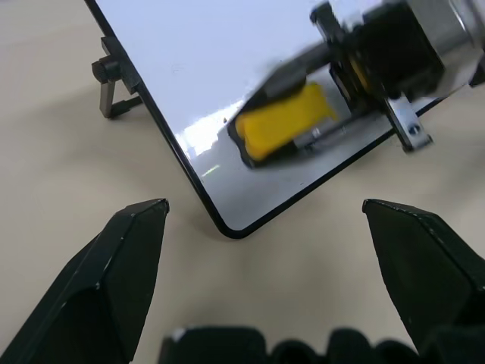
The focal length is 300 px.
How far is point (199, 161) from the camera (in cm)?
17.3
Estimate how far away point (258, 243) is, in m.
0.178
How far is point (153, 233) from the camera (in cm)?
8.7
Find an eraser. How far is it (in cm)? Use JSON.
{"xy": [284, 122], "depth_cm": 16.6}
